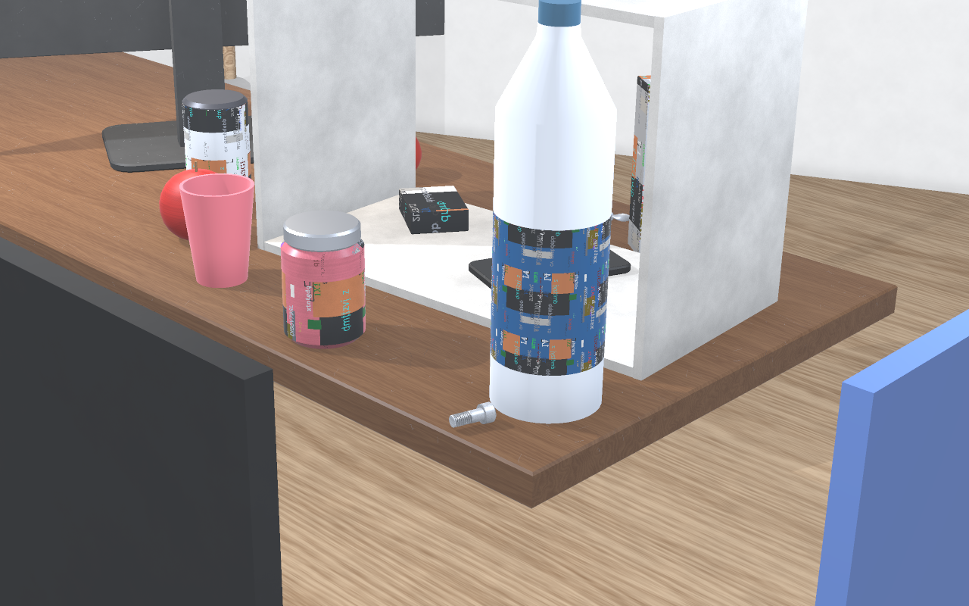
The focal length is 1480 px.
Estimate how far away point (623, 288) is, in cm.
135.0
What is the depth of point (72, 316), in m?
0.93
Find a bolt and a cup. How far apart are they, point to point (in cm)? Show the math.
Bolt: pixel (475, 416), depth ≈ 110.8 cm
Cup: pixel (219, 226), depth ≈ 132.9 cm
Offset in the image plane ≈ 27.7 cm
Depth offset = 132.9 - 110.8 = 22.1 cm
Total distance = √(offset in the image plane² + depth offset²) = √(27.7² + 22.1²) = 35.4 cm
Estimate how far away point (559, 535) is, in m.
2.21
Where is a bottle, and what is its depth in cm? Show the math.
Pixel: (551, 226)
Opposite edges: (493, 209), (611, 213)
Size in pixels = √((611 - 493)² + (213 - 209)²) = 118 px
True size ≈ 8.6 cm
Depth = focal length · true size / size in pixels = 1480 · 8.6 / 118 = 107.9 cm
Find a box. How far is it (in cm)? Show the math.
Pixel: (433, 210)
Opposite edges: (400, 211), (467, 208)
Size in pixels = √((467 - 400)² + (211 - 208)²) = 67 px
True size ≈ 6.9 cm
Depth = focal length · true size / size in pixels = 1480 · 6.9 / 67 = 152.4 cm
